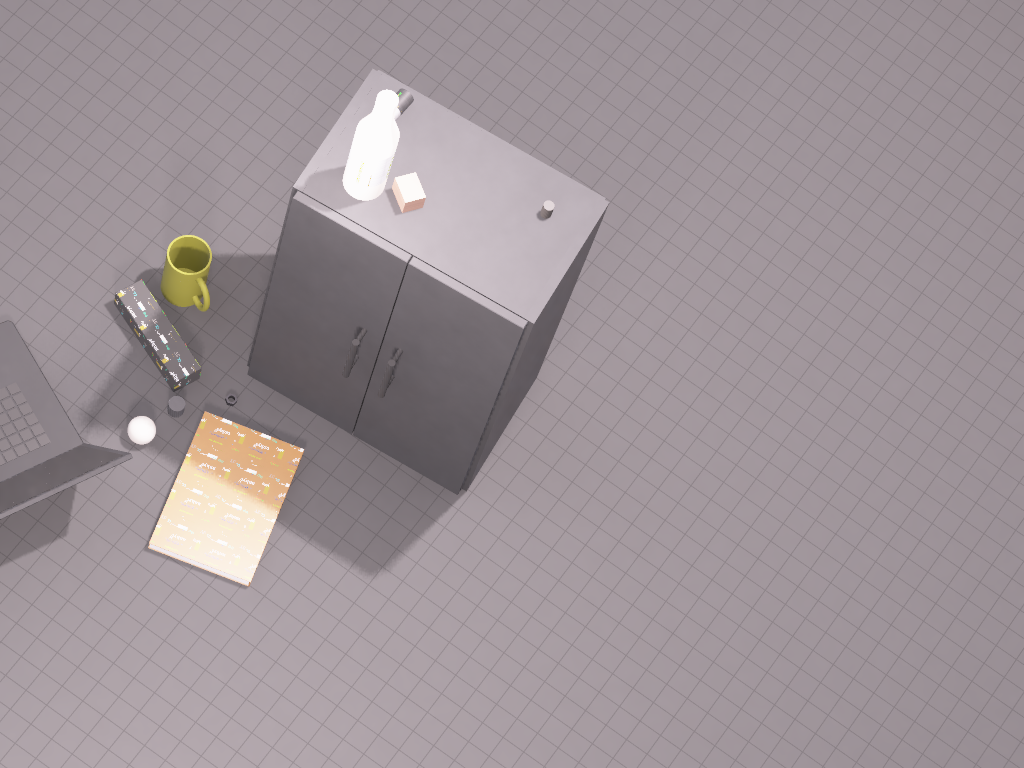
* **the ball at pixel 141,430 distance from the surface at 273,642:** 0.4 metres
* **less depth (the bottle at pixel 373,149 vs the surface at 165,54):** The bottle at pixel 373,149
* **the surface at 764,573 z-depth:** 5.8 metres
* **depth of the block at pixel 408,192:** 5.2 metres
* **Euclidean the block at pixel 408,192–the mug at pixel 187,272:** 0.7 metres
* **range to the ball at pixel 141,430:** 5.6 metres
